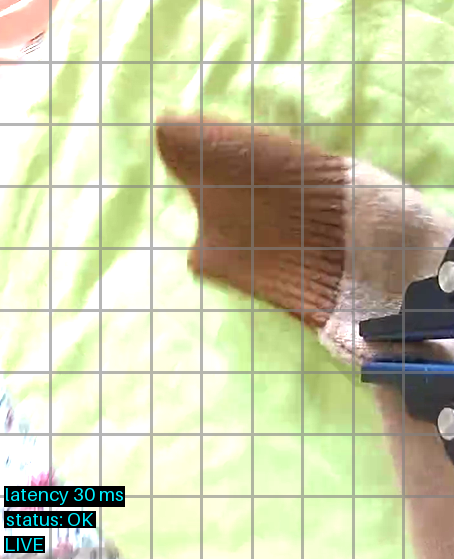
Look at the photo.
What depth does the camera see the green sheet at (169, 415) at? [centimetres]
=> 22.7 centimetres.
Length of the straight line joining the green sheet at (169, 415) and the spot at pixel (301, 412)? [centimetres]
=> 8.8 centimetres.
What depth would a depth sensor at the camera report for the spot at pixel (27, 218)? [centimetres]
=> 28.8 centimetres.
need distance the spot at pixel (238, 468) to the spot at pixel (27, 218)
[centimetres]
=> 24.4 centimetres.
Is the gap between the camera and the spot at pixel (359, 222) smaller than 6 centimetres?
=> No.
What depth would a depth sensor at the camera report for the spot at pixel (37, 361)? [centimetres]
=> 30.4 centimetres.
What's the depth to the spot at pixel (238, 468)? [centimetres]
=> 20.4 centimetres.
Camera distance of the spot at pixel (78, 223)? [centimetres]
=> 25.1 centimetres.
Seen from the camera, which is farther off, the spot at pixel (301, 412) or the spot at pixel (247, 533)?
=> The spot at pixel (247, 533).
